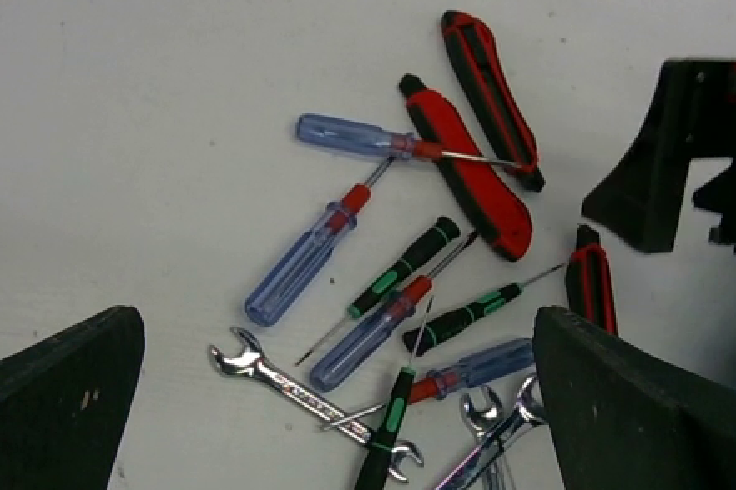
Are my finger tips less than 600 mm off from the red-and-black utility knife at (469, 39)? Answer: yes
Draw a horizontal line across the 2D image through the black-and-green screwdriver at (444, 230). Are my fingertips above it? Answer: no
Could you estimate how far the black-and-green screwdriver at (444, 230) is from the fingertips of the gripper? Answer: 305 mm
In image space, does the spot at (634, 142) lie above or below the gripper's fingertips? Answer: above
